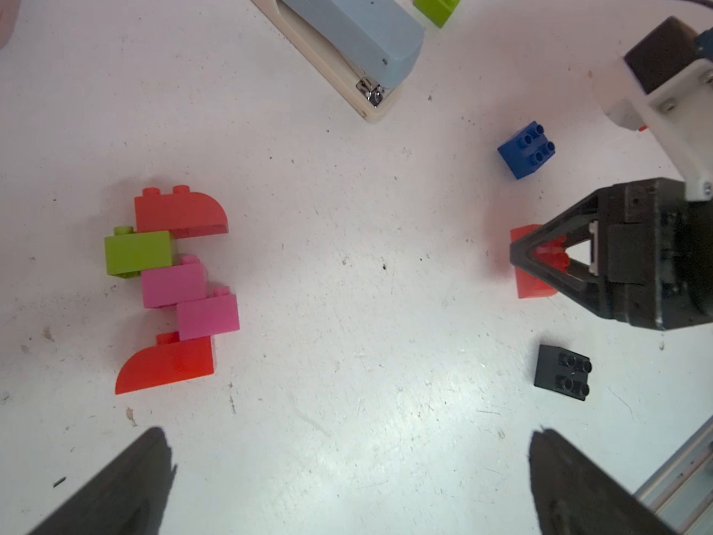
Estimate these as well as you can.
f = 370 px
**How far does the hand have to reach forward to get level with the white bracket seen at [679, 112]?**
14.6 cm.

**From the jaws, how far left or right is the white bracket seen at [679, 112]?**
18.3 cm to the right.

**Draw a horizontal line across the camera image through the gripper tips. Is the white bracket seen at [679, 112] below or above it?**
Above.

